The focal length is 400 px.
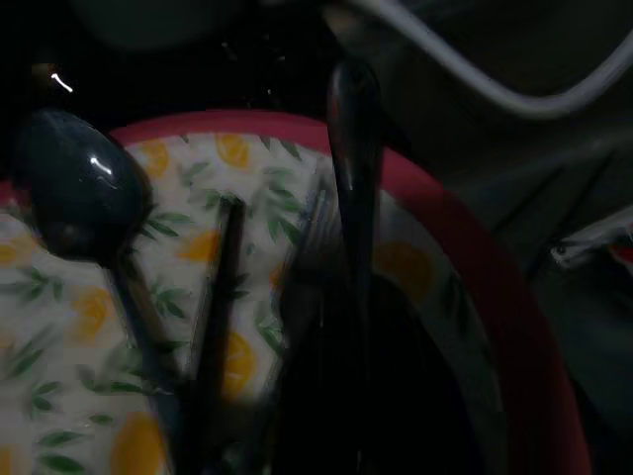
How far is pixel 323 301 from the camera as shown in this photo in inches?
3.76

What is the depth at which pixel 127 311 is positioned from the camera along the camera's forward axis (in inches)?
4.82

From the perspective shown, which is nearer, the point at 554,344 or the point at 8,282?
the point at 554,344

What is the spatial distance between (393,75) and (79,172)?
202 mm

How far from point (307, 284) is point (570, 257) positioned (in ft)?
1.15

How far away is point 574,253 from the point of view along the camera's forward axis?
371 mm

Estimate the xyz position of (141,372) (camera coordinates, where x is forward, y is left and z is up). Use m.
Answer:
(0.116, 0.052, -0.039)

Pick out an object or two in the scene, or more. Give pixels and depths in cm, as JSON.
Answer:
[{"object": "dark spoon", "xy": [79, 193], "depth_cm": 13.6}]

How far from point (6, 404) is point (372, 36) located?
26.4cm

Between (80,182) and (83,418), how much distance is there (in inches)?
3.02

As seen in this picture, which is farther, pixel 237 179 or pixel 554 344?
pixel 237 179

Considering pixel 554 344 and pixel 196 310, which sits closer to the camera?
pixel 554 344

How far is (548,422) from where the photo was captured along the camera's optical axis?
8.7 centimetres

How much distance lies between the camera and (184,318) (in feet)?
0.41

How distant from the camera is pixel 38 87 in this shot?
0.725ft

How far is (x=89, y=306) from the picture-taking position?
0.13 m

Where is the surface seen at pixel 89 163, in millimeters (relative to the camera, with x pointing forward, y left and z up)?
(140, 81, 26)

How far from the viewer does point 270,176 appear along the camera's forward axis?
147 millimetres
